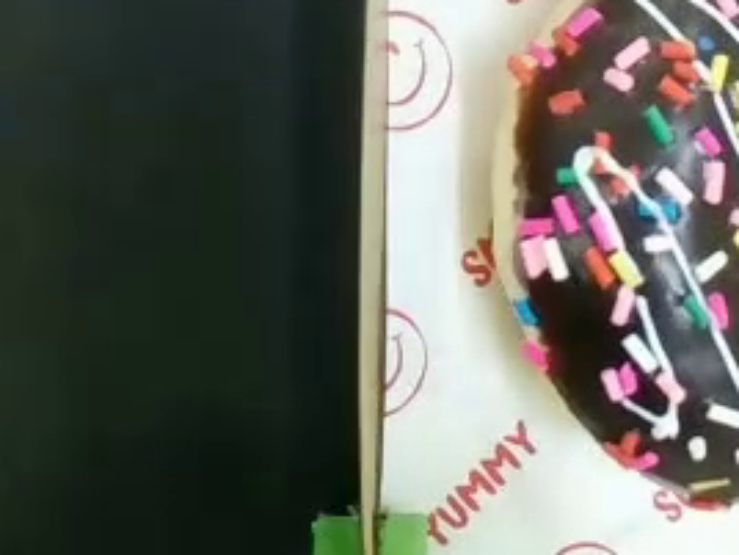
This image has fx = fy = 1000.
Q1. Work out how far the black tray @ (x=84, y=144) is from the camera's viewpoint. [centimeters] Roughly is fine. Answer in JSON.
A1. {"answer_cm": 15}

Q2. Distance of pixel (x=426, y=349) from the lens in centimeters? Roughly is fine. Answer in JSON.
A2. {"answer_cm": 16}

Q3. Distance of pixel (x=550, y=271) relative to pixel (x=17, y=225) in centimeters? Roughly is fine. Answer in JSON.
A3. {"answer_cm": 8}

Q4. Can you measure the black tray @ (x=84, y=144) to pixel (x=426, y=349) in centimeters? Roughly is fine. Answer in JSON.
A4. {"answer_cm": 6}

